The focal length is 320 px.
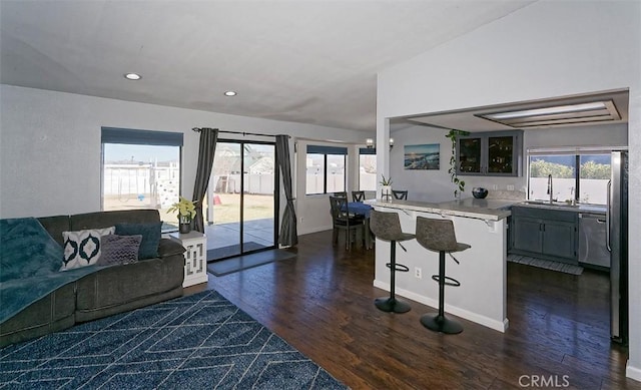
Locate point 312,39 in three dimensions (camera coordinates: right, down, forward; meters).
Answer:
(-0.07, -1.54, 3.19)

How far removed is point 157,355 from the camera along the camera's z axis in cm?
271

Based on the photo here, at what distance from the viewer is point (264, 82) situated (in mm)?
4168

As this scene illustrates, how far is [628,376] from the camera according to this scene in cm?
243

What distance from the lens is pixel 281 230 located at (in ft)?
20.9

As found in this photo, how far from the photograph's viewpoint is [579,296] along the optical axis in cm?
392

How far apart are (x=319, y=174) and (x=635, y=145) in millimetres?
5952

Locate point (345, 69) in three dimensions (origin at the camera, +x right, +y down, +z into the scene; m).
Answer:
(0.31, -1.57, 4.04)

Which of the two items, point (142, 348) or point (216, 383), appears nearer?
point (216, 383)

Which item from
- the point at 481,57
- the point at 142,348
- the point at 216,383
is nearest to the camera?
the point at 216,383

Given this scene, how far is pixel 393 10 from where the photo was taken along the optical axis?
2857mm

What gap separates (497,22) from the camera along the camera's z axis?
3.23 meters

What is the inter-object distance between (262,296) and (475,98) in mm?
3299

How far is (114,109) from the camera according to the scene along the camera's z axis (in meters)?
4.45

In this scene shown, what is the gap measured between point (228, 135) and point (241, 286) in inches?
106

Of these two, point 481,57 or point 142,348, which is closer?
point 142,348

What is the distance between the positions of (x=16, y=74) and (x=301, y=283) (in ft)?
13.0

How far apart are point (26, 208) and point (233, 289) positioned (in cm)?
265

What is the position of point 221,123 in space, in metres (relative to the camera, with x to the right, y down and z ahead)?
(-1.69, -1.22, 5.52)

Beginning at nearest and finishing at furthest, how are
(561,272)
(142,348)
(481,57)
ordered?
(142,348) < (481,57) < (561,272)

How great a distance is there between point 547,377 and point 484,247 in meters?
1.21

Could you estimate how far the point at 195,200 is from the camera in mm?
5176
